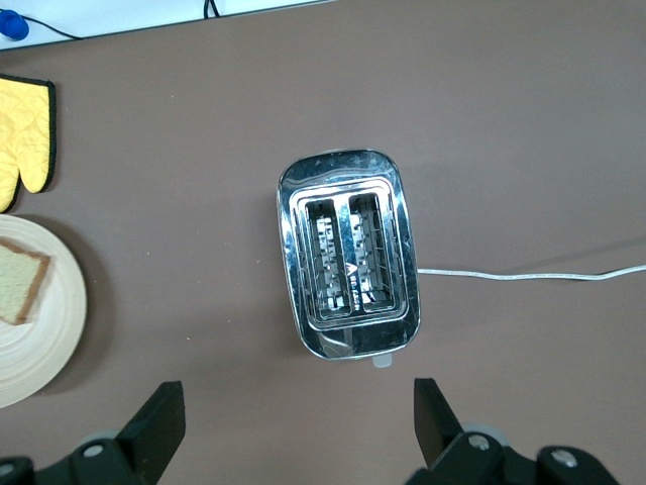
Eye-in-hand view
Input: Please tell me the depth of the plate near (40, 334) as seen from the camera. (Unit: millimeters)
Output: 626 millimeters
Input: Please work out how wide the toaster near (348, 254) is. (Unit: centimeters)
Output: 15.5 centimeters
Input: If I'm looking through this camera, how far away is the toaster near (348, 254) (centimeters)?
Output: 46.0 centimeters
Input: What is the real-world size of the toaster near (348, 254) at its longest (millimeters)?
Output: 246 millimeters
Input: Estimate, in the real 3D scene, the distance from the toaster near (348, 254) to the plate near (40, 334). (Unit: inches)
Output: 21.0 inches
